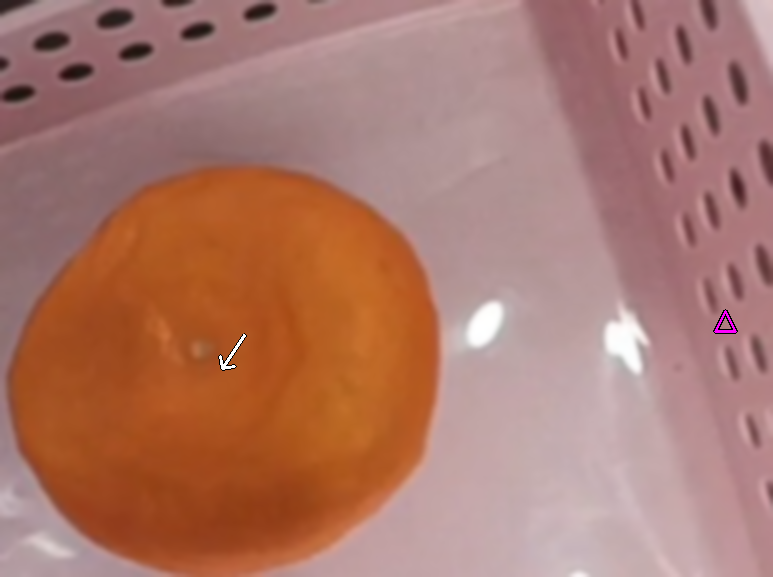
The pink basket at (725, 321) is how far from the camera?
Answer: around 198mm
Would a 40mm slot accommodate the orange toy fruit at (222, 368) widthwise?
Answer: nope
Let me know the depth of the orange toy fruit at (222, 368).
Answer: around 161mm
